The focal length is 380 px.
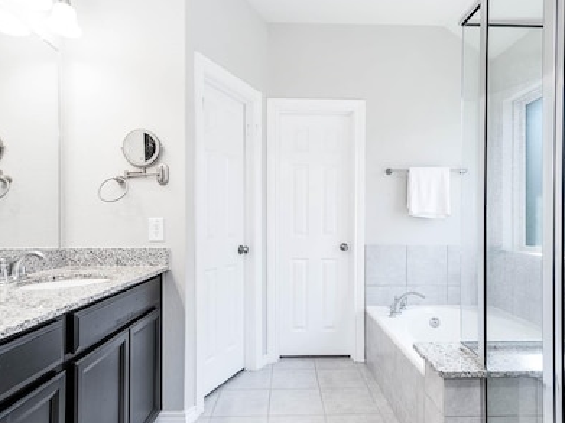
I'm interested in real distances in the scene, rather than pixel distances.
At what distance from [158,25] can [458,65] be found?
7.46 ft

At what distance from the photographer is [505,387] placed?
1.13 m

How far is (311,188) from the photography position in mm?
3014

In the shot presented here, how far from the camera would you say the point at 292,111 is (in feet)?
9.85

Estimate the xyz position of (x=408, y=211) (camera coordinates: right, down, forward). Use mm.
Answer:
(993, 3, 2964)

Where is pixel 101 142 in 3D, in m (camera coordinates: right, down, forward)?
(-0.96, -0.37, 2.11)

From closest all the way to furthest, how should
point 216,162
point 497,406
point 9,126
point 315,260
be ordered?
point 497,406, point 9,126, point 216,162, point 315,260

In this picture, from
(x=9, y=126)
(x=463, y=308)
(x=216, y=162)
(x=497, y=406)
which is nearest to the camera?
(x=497, y=406)

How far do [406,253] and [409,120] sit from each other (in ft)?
3.45

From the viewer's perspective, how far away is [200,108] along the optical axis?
2212 mm

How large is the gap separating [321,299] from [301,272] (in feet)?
0.89

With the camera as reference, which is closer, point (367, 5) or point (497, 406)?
point (497, 406)

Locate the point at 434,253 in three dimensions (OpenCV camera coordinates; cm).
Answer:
(121, 33, 297)

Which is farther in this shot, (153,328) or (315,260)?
(315,260)

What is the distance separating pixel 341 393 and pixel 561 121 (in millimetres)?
1995

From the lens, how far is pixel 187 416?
6.62ft

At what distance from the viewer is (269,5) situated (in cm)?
280

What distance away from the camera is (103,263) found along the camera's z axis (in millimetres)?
2075

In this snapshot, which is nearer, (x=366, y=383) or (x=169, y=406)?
(x=169, y=406)

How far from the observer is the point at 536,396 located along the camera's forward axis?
103 cm

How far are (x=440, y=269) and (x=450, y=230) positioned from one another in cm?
32

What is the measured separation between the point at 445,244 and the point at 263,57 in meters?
2.03

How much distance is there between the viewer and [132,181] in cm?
209
